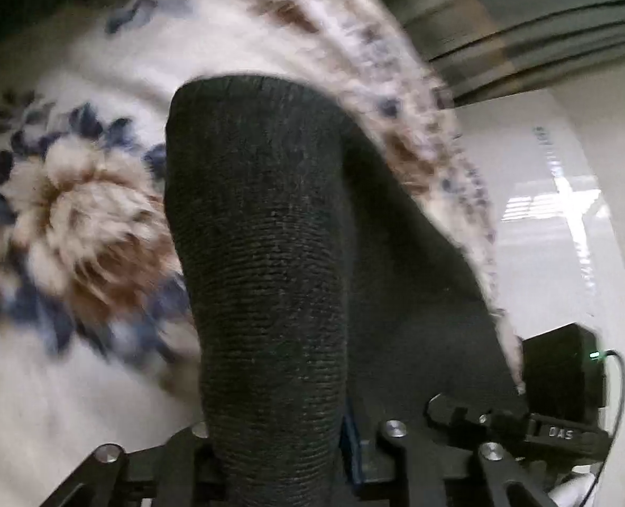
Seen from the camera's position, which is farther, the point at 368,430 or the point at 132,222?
the point at 132,222

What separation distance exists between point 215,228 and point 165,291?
0.105 meters

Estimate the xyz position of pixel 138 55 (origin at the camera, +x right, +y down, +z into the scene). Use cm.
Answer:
(-11.6, -14.0, 16.8)

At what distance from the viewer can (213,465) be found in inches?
2.71

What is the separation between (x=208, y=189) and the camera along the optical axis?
0.075 m

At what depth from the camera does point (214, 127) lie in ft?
0.242

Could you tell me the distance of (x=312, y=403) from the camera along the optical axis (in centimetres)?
7.3

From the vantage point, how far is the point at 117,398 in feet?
0.404

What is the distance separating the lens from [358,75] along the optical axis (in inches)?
15.67

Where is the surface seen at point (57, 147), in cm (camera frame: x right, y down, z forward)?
(-13.2, -6.0, 12.5)

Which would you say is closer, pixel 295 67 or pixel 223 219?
pixel 223 219

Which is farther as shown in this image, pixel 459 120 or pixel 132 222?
pixel 459 120

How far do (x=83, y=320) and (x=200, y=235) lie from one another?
9.8cm

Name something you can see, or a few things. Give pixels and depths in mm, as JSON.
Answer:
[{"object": "dark grey knitted garment", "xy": [262, 261], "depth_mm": 74}, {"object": "floral blanket", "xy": [45, 240], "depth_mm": 114}, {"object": "white floor", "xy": [557, 240], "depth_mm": 784}]

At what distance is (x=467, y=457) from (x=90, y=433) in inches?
6.09

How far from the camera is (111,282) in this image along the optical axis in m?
0.138

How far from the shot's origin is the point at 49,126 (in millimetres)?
121

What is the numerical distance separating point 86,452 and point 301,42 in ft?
1.341
